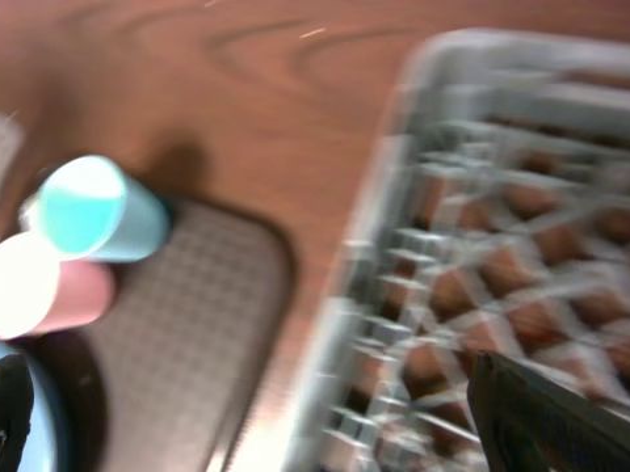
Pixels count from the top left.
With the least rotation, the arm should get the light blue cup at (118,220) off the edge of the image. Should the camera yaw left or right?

right

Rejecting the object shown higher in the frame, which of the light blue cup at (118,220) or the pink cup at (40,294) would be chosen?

the pink cup

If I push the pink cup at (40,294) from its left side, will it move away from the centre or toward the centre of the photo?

toward the centre

